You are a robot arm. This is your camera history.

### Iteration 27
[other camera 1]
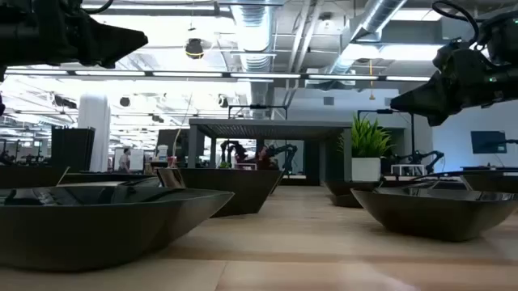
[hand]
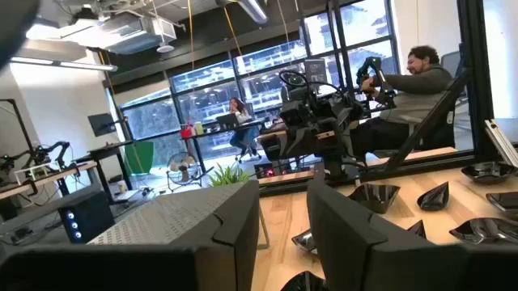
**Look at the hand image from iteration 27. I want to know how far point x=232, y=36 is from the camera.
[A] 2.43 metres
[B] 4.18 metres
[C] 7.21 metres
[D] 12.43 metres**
[B]


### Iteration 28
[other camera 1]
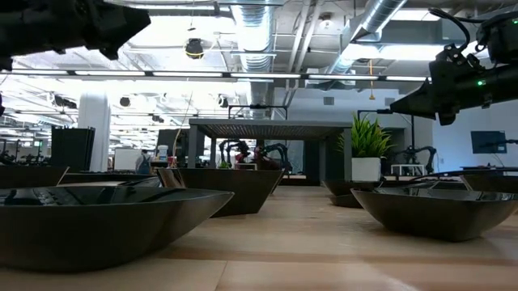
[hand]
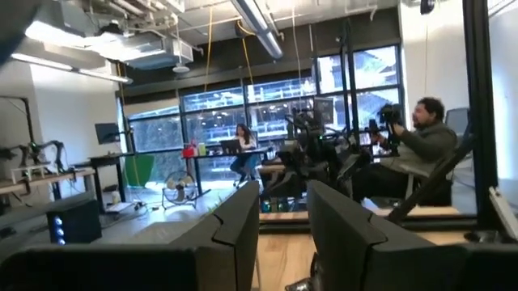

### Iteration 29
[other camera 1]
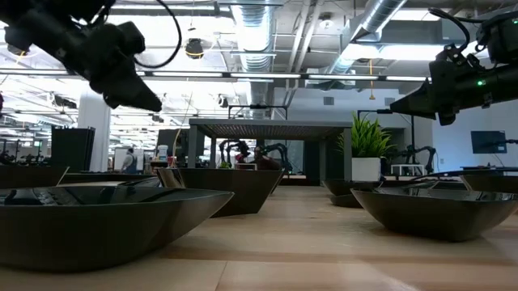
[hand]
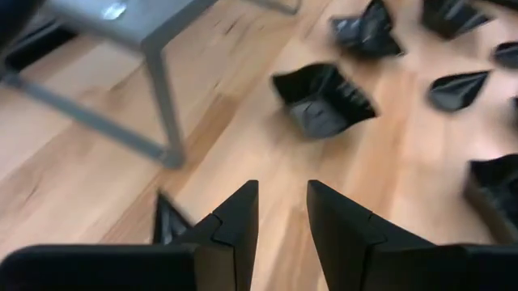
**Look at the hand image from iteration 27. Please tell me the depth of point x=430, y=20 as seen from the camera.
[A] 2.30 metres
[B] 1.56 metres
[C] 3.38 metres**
[C]

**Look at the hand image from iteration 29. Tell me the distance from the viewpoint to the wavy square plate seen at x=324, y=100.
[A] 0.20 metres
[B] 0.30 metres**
[B]

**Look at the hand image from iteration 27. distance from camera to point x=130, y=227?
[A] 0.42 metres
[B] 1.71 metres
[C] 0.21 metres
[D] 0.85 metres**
[A]

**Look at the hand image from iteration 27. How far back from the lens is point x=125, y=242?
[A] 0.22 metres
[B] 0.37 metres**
[B]

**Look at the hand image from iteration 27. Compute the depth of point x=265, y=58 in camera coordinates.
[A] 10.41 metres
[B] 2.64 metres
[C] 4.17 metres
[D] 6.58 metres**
[C]

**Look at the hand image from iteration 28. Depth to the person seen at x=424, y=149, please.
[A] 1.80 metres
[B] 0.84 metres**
[A]

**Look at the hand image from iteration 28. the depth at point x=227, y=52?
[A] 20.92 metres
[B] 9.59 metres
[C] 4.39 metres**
[C]

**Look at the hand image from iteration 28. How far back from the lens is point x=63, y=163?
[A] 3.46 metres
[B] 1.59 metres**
[A]

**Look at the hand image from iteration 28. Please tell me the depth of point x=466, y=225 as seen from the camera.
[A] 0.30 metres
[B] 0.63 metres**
[B]

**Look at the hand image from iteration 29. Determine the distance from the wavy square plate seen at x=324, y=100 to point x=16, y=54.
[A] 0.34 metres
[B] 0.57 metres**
[A]

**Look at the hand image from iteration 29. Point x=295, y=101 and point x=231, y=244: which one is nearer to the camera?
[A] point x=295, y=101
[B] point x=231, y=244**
[B]

